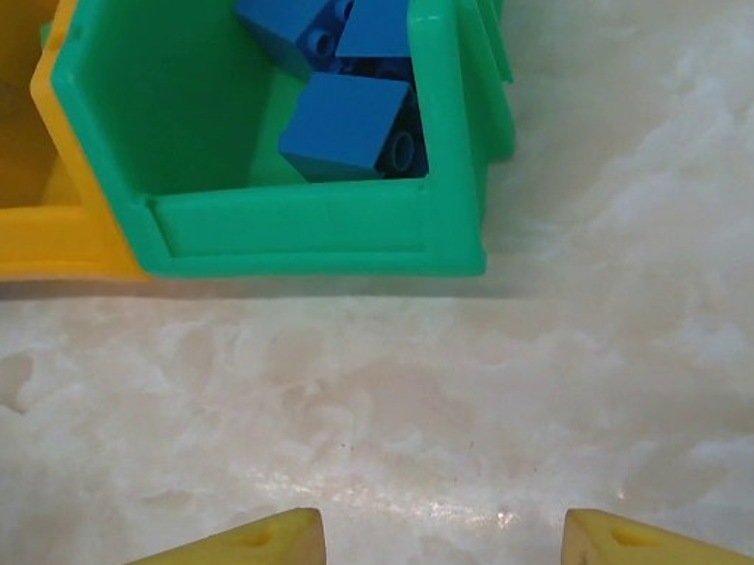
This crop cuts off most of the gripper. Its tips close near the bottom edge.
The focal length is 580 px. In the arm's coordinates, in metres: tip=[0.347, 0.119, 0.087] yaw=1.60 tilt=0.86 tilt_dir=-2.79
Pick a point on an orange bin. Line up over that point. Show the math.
Orange bin: pixel (38, 227)
Spot straight below the gripper: (538, 536)
Error right in the picture ≈ -0.166 m
Error up in the picture ≈ 0.105 m
Picture right, in the arm's axes = (cos(yaw), sin(yaw)) = (cos(1.60), sin(1.60)) = (-0.029, 1.000)
Picture up, in the arm's axes = (-sin(yaw), cos(yaw)) = (-1.000, -0.029)
Move = error right × picture right + error up × picture up = -0.166 × (-0.029, 1.000) + 0.105 × (-1.000, -0.029) = (-0.100, -0.169) m
Target = tip + move = (0.347, 0.119) + (-0.100, -0.169) = (0.247, -0.050) m
Length of the move = √((-0.100)² + (-0.169)²) = 0.196 m
Already lined up (within 0.02 m)? 0.196 ≥ 0.02, so no
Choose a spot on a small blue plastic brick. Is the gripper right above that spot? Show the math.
Small blue plastic brick: pixel (296, 8)
Spot straight below the gripper: (538, 536)
Error right in the picture ≈ -0.070 m
Error up in the picture ≈ 0.180 m
Picture right, in the arm's axes = (cos(yaw), sin(yaw)) = (cos(1.60), sin(1.60)) = (-0.029, 1.000)
Picture up, in the arm's axes = (-sin(yaw), cos(yaw)) = (-1.000, -0.029)
Move = error right × picture right + error up × picture up = -0.070 × (-0.029, 1.000) + 0.180 × (-1.000, -0.029) = (-0.178, -0.075) m
Target = tip + move = (0.347, 0.119) + (-0.178, -0.075) = (0.169, 0.044) m
Length of the move = √((-0.178)² + (-0.075)²) = 0.193 m
Lined up (within 0.02 m)? 0.193 ≥ 0.02, so no
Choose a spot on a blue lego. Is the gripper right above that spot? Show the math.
Blue lego: pixel (374, 50)
Spot straight below the gripper: (538, 536)
Error right in the picture ≈ -0.038 m
Error up in the picture ≈ 0.150 m
Picture right, in the arm's axes = (cos(yaw), sin(yaw)) = (cos(1.60), sin(1.60)) = (-0.029, 1.000)
Picture up, in the arm's axes = (-sin(yaw), cos(yaw)) = (-1.000, -0.029)
Move = error right × picture right + error up × picture up = -0.038 × (-0.029, 1.000) + 0.150 × (-1.000, -0.029) = (-0.149, -0.042) m
Target = tip + move = (0.347, 0.119) + (-0.149, -0.042) = (0.198, 0.077) m
Length of the move = √((-0.149)² + (-0.042)²) = 0.155 m
Lined up (within 0.02 m)? 0.155 ≥ 0.02, so no
